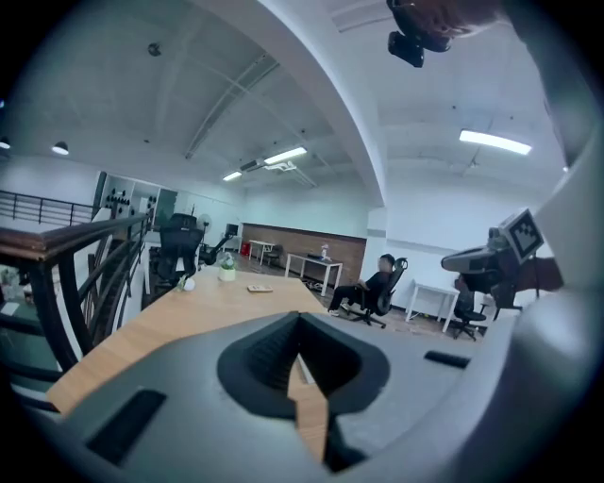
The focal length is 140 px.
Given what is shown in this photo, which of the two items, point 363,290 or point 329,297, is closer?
point 363,290

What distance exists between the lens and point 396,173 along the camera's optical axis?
2670mm

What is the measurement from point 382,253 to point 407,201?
4.053 feet

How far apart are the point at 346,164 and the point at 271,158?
1.802m

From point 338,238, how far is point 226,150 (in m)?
4.003

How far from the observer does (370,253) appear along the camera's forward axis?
2842 mm

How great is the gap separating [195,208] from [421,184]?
638.3 centimetres

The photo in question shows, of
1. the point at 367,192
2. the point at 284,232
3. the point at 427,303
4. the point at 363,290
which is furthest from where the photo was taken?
the point at 284,232

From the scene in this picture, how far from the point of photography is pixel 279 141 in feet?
9.581

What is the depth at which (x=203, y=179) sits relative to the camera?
417.8 cm

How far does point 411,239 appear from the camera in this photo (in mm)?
2483

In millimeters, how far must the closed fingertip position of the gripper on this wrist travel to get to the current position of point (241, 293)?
728

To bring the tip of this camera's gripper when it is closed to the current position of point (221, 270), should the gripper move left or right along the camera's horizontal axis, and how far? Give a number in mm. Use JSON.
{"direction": "left", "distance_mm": 519}

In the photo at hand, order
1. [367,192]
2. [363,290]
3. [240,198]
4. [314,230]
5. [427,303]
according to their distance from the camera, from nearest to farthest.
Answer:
[363,290]
[427,303]
[367,192]
[314,230]
[240,198]

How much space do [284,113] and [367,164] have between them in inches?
74.34

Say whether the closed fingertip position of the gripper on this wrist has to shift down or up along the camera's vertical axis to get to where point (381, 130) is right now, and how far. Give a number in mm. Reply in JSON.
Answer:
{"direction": "up", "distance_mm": 1958}

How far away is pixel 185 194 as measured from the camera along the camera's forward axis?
3.831m

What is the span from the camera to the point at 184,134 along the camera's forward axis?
2572 mm

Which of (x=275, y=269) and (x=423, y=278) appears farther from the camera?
(x=275, y=269)

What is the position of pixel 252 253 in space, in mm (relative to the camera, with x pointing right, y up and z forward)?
(-1819, -462, 5169)

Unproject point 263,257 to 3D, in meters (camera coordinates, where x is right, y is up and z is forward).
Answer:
(-1.297, -0.562, 4.854)

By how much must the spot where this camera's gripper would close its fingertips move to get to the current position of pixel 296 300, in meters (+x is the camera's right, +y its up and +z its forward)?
(-0.032, -0.290, 0.675)

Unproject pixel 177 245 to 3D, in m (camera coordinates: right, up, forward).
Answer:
(-1.356, -0.053, 1.285)

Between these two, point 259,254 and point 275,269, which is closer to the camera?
point 275,269

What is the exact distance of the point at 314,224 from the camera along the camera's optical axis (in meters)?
3.882

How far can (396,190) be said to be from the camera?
2672 millimetres

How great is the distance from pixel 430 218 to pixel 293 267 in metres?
3.669
